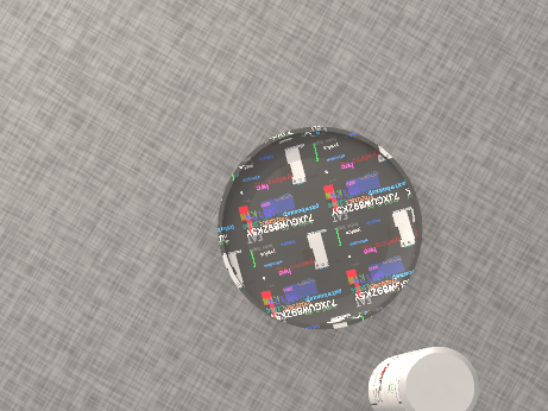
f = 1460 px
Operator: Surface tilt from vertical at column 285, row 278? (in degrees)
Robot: 90°.
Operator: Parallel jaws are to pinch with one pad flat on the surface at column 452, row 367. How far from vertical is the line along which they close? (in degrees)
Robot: 0°.
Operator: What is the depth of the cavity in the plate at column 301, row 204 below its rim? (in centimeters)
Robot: 1.1 cm.
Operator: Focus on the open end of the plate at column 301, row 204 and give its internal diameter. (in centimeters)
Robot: 14.6 cm.
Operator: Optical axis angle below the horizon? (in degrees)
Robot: 80°.
